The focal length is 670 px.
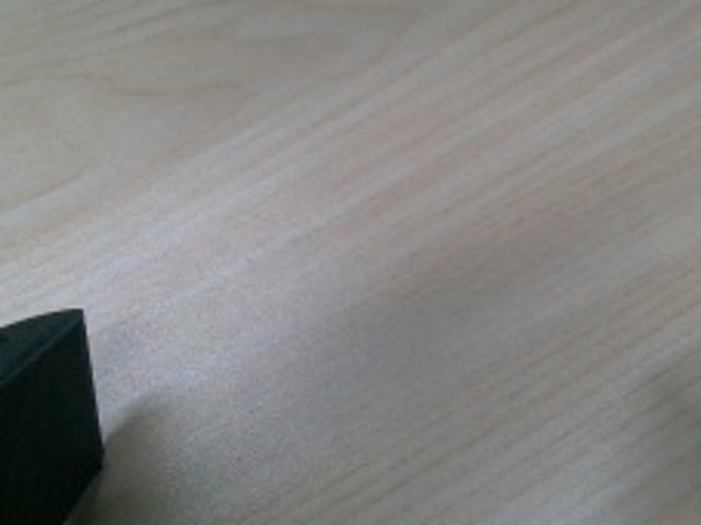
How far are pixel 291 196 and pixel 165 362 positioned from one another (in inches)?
1.64

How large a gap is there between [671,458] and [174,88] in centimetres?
12.4

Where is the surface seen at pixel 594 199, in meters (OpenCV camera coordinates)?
(0.049, -0.013, 0.135)

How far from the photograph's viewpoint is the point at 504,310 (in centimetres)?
12.3

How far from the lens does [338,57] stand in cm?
15.6

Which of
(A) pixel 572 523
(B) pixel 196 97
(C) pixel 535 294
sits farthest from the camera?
(B) pixel 196 97

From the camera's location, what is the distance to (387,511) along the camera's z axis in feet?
0.341

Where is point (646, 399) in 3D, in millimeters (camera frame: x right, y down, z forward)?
(51, 24, 113)

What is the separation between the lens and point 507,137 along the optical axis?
0.471ft

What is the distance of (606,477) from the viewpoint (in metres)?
0.107

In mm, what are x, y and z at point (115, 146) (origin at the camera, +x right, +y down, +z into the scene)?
(-49, -24, 142)

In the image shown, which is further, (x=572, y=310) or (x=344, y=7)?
(x=344, y=7)

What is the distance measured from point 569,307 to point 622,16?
82 millimetres

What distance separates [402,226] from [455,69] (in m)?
0.045

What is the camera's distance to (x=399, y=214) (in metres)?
0.133

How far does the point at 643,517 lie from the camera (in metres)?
0.103

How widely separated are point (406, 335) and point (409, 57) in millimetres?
70

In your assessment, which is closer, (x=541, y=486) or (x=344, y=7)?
(x=541, y=486)

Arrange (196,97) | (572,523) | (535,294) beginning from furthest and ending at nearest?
(196,97)
(535,294)
(572,523)

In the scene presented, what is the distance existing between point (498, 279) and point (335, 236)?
0.032 metres

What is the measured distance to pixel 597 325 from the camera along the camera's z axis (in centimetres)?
12.1

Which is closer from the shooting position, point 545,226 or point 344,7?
point 545,226

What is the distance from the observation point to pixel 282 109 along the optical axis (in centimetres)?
14.8
